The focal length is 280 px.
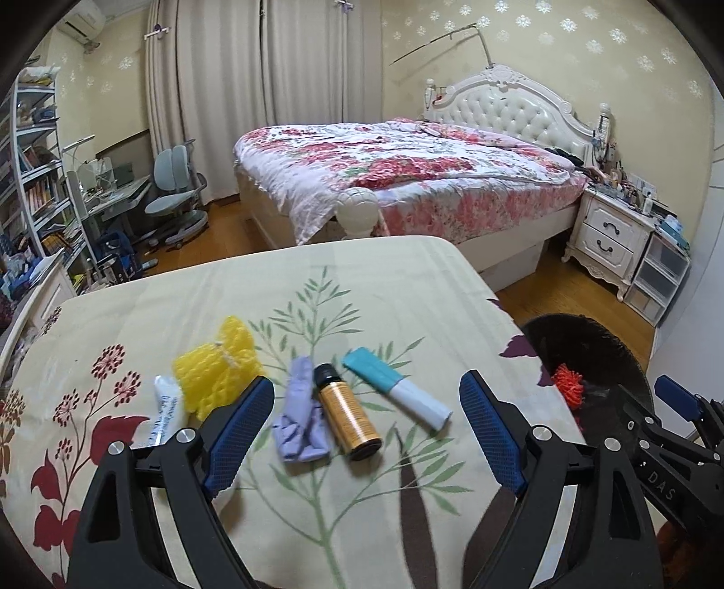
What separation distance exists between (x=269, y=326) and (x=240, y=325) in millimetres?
69

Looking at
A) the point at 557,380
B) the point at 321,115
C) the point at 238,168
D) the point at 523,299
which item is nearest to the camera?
the point at 557,380

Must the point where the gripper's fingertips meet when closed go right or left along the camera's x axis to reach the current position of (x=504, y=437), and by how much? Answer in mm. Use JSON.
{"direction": "right", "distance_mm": 44}

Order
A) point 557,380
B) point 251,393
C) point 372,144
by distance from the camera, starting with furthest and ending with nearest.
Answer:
point 372,144 → point 557,380 → point 251,393

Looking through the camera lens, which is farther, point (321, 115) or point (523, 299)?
point (321, 115)

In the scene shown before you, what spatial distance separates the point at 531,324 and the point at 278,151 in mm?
1169

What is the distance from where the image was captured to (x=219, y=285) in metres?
0.304

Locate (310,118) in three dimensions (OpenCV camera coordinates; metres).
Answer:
(-0.548, -1.911, 2.366)

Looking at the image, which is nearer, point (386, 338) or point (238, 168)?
point (386, 338)

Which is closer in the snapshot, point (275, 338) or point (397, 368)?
point (397, 368)

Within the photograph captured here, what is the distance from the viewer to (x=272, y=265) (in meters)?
0.333

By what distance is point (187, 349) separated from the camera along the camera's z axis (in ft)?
0.746

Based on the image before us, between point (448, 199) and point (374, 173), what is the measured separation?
0.219m

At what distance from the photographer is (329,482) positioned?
0.476ft

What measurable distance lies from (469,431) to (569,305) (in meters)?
1.466

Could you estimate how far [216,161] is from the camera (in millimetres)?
2144

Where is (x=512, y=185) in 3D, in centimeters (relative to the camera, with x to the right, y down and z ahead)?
(54.1, -43.1, 83.7)

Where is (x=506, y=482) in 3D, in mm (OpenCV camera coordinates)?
(42, 52, 62)

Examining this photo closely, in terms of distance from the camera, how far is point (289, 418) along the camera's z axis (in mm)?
161

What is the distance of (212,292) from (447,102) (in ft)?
9.381

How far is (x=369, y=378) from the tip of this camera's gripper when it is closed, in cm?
7.3

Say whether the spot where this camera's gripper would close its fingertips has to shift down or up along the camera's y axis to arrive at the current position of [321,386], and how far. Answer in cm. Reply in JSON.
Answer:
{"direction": "down", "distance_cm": 2.0}

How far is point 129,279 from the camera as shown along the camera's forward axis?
132.5 cm

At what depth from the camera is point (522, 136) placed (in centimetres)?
164.4

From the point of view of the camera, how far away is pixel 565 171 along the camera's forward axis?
43.22 inches

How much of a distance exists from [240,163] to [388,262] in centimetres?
145.2

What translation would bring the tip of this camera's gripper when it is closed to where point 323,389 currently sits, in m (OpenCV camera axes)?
(-0.027, 0.021, 0.046)
